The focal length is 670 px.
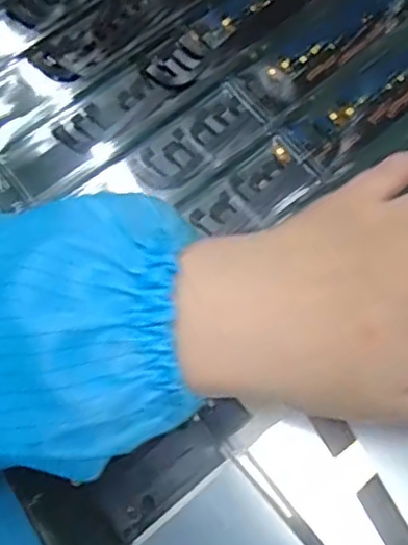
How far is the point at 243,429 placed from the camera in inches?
11.29

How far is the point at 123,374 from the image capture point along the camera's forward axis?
0.674 ft

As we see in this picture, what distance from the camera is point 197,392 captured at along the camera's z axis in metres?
0.216

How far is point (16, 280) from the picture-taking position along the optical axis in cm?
20.5

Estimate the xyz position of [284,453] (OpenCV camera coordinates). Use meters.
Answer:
(0.034, 0.077, 0.285)

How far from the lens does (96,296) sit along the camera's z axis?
0.682ft

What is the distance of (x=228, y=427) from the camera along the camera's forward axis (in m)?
0.287

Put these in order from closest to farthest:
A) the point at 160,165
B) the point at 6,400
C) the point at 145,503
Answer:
the point at 6,400 → the point at 145,503 → the point at 160,165

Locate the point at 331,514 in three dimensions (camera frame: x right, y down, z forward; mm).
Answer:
(53, 100, 278)

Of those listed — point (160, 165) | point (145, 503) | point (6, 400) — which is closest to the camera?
point (6, 400)

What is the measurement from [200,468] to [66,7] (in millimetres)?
257

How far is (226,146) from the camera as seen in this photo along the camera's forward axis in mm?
353

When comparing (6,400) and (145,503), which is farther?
(145,503)

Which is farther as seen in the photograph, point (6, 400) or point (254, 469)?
point (254, 469)

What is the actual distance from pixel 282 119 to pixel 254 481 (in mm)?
182

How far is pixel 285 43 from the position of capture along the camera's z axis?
0.369m

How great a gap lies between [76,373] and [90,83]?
0.694 ft

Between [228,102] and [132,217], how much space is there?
15.5 centimetres

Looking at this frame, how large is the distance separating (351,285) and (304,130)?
6.34 inches

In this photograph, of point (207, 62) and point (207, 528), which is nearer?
point (207, 528)

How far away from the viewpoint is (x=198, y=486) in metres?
0.281

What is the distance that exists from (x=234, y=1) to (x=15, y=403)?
273 mm

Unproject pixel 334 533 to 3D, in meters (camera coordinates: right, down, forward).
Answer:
(0.054, 0.107, 0.276)
